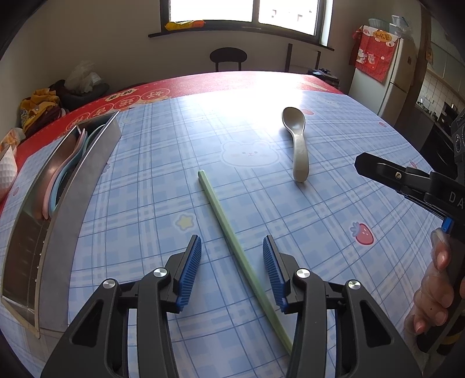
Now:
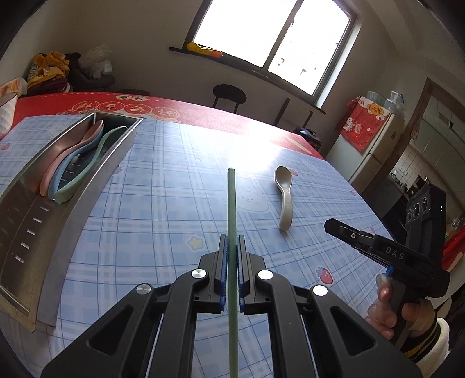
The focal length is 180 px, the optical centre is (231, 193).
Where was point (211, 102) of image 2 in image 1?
[212, 69]
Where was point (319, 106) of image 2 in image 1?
[324, 44]
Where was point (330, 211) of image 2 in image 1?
[360, 148]
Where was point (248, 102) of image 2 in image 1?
[250, 58]
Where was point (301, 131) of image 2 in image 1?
[314, 72]
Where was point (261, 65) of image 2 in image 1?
[249, 20]
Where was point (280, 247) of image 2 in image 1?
[297, 205]
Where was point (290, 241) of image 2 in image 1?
[311, 194]
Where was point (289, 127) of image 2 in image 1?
[300, 71]
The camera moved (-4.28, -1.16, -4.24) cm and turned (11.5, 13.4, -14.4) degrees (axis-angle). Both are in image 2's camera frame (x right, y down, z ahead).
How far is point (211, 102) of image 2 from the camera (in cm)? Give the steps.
Match in image 1: (212, 69)
Lens distortion: too large to triangulate
Depth ≈ 119.6 cm
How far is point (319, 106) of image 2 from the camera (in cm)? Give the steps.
Match in image 1: (324, 44)
Lens distortion: too large to triangulate
Depth ≈ 153.0 cm
